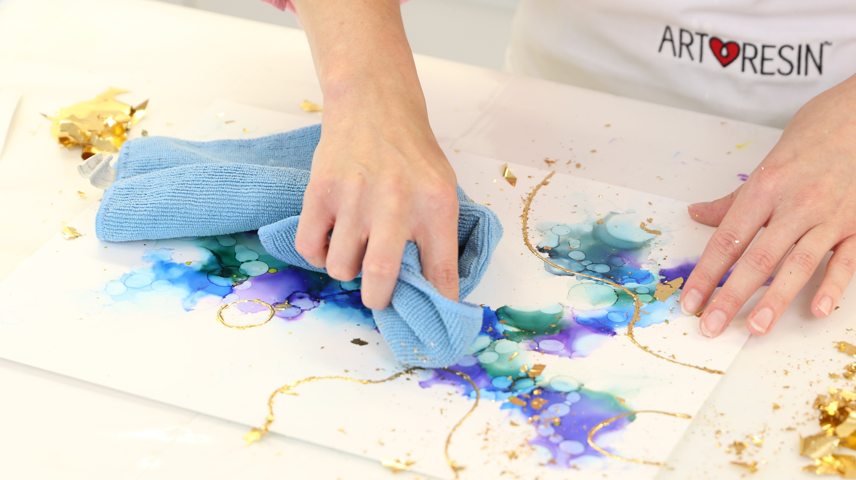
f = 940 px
- Work out how far the blue microfiber cloth at pixel (x=273, y=208) is from the camera's viewpoint.
- 693 mm
- What's the distance to the point at (x=501, y=90) from the camera position?
- 891 mm
- Can you tell me which is farther away, the point at (x=80, y=397) or the point at (x=801, y=88)?
- The point at (x=801, y=88)
- Please tell me the depth of the point at (x=217, y=201) as seen from the camera.
- 694 mm
